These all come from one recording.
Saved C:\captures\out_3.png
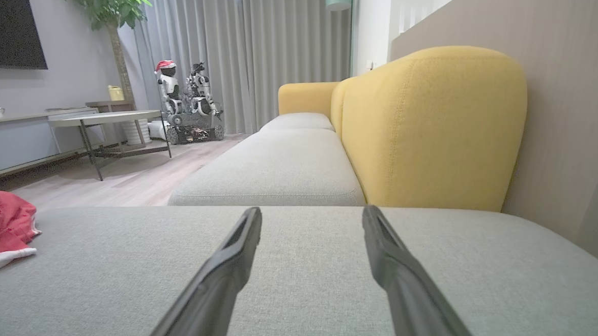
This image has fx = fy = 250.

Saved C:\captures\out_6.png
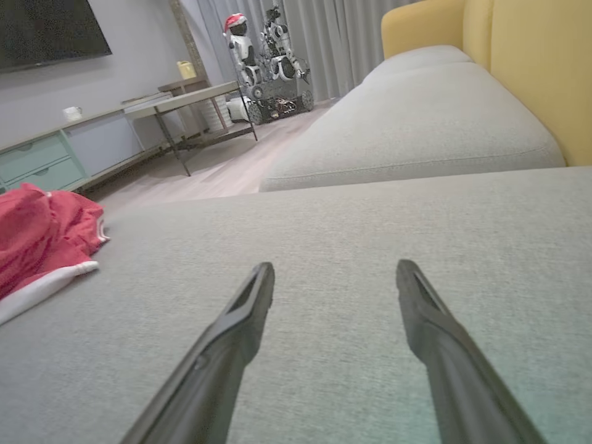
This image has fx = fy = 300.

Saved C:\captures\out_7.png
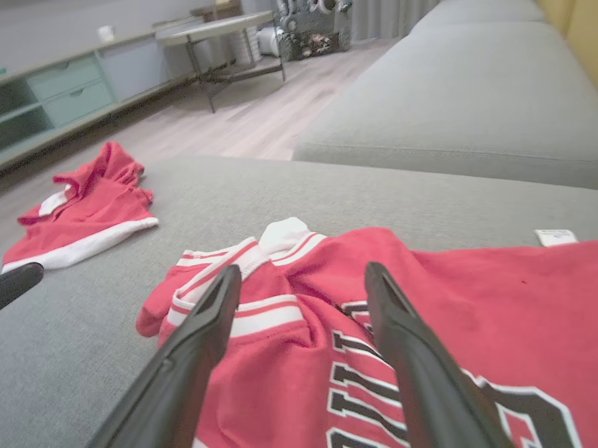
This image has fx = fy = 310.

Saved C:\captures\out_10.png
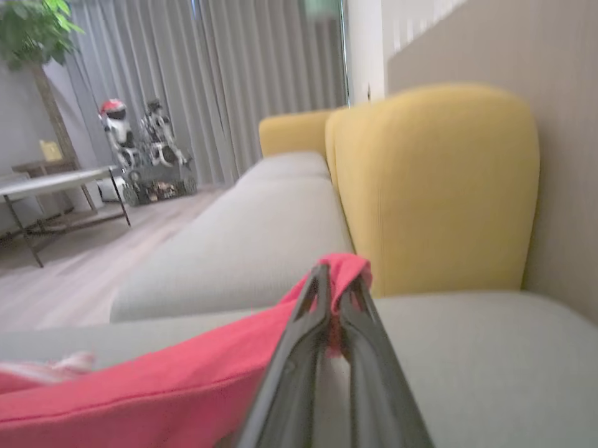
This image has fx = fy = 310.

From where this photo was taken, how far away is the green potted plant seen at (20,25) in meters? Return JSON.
{"value_m": 2.740}

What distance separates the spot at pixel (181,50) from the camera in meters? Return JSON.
{"value_m": 3.514}

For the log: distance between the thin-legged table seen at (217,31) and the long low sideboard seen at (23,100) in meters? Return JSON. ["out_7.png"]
{"value_m": 1.179}

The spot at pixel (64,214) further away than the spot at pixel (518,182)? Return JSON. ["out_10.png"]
{"value": true}

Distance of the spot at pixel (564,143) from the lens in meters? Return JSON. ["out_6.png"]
{"value_m": 0.473}

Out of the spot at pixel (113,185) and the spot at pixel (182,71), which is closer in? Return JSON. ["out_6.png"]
{"value": "spot at pixel (113,185)"}

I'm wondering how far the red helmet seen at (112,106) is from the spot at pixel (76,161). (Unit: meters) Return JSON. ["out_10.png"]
{"value_m": 0.742}

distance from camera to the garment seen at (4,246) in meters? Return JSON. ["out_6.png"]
{"value_m": 0.333}

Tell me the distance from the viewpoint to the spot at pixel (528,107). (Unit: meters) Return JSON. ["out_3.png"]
{"value_m": 0.550}

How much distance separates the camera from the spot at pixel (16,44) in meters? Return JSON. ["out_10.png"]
{"value_m": 2.793}

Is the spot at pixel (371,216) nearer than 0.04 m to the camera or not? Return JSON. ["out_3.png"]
{"value": false}

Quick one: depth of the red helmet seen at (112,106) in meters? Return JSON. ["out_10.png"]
{"value_m": 3.440}

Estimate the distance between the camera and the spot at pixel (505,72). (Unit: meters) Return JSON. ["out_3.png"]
{"value_m": 0.502}

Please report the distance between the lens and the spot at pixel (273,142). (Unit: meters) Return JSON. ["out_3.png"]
{"value_m": 1.166}

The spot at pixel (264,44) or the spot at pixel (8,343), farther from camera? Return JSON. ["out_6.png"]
{"value": "spot at pixel (264,44)"}

